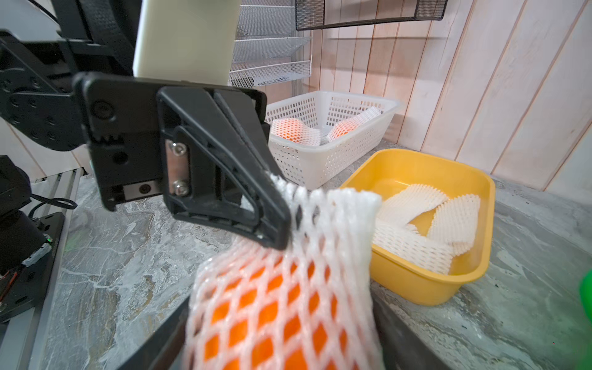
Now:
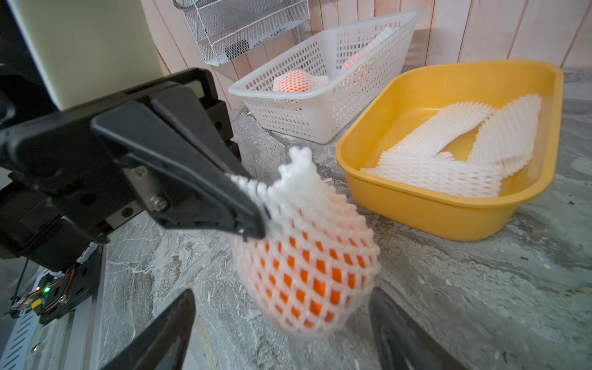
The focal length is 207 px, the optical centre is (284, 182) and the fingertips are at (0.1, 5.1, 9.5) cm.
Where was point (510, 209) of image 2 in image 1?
[458, 286]
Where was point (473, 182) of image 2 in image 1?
[432, 256]
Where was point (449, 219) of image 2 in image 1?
[414, 285]
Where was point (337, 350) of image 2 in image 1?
out of view
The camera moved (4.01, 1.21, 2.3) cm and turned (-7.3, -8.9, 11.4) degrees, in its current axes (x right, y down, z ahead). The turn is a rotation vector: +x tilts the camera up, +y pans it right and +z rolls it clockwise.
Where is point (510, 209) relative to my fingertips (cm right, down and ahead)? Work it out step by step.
In image 1: (458, 286)
Lens distortion: small
Corrected for the turn = (458, 286) rotated by (7.3, 8.9, -11.4) degrees = (528, 226)
Shift in x = 528 - 510 = 18 px
Pixels from centre = 528 - 284 = 244 px
Depth = (focal length * move right - pixels from centre * move ahead) / shift = (207 * 4.01 - 244 * 2.3) / 18 = (830.07 - 561.2) / 18 = 268.87 / 18 = 14.9 cm
Right of the camera: about 16.4 cm
Down from the camera: about 1.8 cm
Offset = (right, down, depth) - fingertips = (16.4, 1.8, 14.9) - (0.1, 5.1, 9.5) = (16.3, -3.3, 5.4) cm
If I closed now, would that point be between the fingertips? no
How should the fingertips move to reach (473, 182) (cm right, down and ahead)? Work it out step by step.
In image 1: (432, 256)
Lens distortion: small
Corrected for the turn = (432, 256) rotated by (7.3, 8.9, -11.4) degrees = (492, 199)
Shift in x = 492 - 473 = 19 px
Pixels from centre = 492 - 284 = 208 px
Depth = (focal length * move right - pixels from centre * move ahead) / shift = (207 * 4.01 - 208 * 2.3) / 19 = (830.07 - 478.4) / 19 = 351.67 / 19 = 18.5 cm
Right of the camera = (x - centre x) * depth / focal length = (473 - 284) * 18.5 / 207 = 16.9 cm
Down from the camera = (y - centre y) * depth / focal length = (182 - 182) * 18.5 / 207 = 0.0 cm
Offset = (right, down, depth) - fingertips = (16.9, 0.0, 18.5) - (0.1, 5.1, 9.5) = (16.8, -5.1, 9.0) cm
If I closed now, would that point be between the fingertips? no
